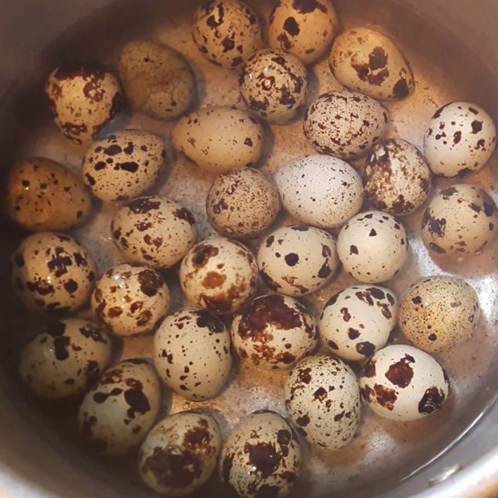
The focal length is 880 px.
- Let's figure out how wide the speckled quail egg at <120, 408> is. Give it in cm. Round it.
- 2 centimeters
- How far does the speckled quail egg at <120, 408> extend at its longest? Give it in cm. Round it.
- 3 centimeters
